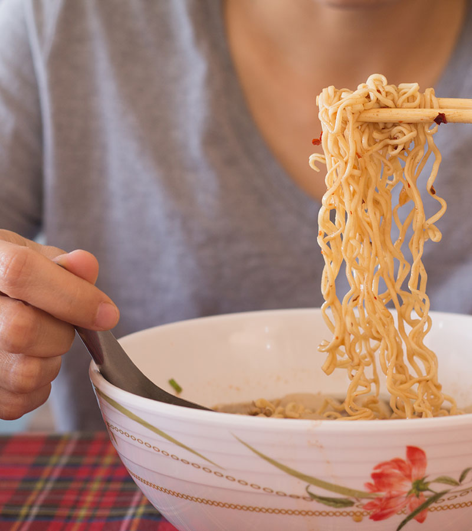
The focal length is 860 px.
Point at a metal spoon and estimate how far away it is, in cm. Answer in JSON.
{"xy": [124, 369], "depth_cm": 36.6}
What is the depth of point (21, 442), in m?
0.464
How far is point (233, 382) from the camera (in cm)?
43.6
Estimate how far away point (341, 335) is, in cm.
41.0
